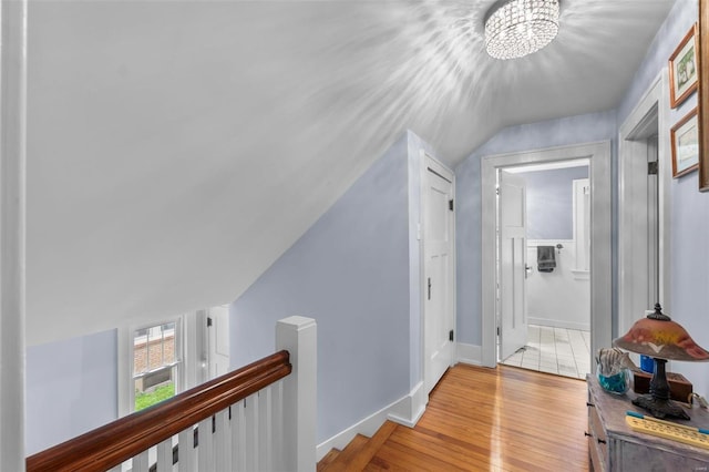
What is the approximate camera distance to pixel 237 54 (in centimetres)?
109

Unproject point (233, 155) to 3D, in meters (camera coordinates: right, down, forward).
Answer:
(-0.53, -0.35, 1.43)

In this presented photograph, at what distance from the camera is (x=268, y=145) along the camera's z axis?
4.90 ft

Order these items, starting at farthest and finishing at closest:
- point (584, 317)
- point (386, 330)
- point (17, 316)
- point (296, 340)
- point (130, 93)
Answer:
point (584, 317)
point (386, 330)
point (296, 340)
point (130, 93)
point (17, 316)

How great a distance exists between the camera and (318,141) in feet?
5.47

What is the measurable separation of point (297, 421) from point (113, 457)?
628 millimetres

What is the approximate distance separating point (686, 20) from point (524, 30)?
1.99ft

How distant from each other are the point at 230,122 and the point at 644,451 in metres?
1.74

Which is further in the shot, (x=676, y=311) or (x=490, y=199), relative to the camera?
(x=490, y=199)

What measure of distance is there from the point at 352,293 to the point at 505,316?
1.79m

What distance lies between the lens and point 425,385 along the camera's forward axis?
7.81 feet

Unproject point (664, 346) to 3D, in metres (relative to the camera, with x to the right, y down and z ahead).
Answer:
(0.95, 0.34, 1.01)

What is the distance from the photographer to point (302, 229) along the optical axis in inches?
95.1

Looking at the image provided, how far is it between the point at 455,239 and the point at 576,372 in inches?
62.7

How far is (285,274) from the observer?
2.59 m

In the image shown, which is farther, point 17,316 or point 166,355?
point 166,355

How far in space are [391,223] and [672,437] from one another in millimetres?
1572

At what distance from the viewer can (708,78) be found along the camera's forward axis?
1078 millimetres

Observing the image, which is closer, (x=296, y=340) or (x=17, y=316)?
(x=17, y=316)

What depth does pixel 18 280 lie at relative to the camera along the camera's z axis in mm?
332

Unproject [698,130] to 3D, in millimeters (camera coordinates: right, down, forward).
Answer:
(1183, -364, 1133)

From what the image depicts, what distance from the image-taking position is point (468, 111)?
2.41 m

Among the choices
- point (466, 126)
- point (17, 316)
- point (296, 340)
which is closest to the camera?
point (17, 316)
